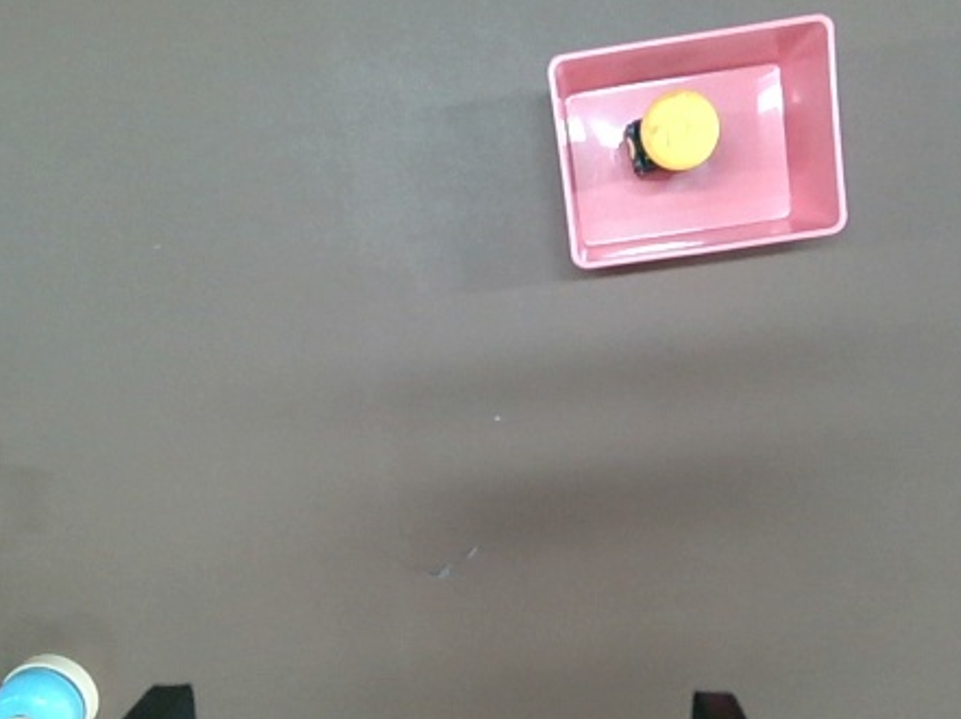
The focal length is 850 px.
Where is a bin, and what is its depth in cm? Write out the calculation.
Pixel: (809, 142)
Endpoints: (688, 36), (716, 252)
Size in pixels = sqrt((716 - 688)^2 + (252 - 36)^2) = 218 px
Physical size ≈ 11.7 cm
Depth = focal length * physical size / size in pixels = 850 * 11.7 / 218 = 45.6 cm
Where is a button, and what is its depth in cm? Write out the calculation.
Pixel: (685, 129)
Endpoints: (639, 130), (720, 130)
Size in pixels = 720 - 639 = 81 px
Physical size ≈ 4.0 cm
Depth = focal length * physical size / size in pixels = 850 * 4.0 / 81 = 42.0 cm
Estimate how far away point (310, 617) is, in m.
0.573
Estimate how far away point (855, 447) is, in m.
0.535
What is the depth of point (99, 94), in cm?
50.8
